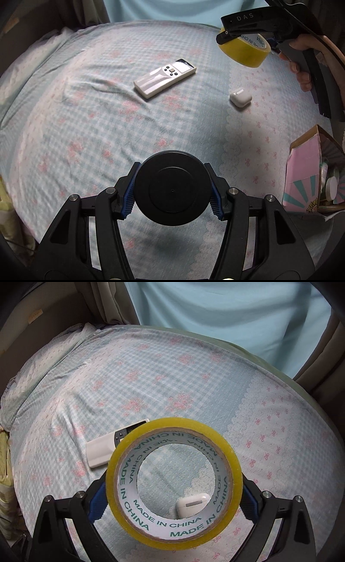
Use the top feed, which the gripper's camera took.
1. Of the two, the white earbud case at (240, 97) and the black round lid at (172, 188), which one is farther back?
The white earbud case sits farther back.
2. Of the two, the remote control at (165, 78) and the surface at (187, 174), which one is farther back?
The remote control at (165, 78) sits farther back.
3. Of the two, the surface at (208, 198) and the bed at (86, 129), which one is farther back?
The bed at (86, 129) sits farther back.
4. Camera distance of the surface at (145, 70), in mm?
The surface at (145, 70) sits about 315 millimeters away.
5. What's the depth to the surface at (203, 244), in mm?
153 millimeters.
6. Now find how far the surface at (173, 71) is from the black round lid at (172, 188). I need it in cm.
approx 29 centimeters
